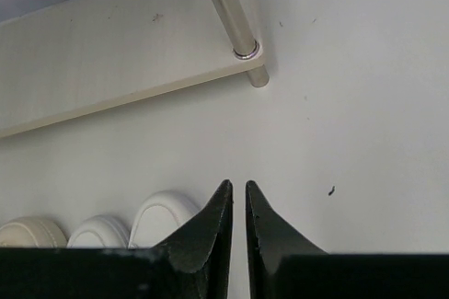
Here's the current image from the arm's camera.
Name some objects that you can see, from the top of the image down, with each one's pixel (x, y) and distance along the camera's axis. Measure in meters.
- white round lid: [163, 212], 0.378 m
- white round lid: [97, 231], 0.391 m

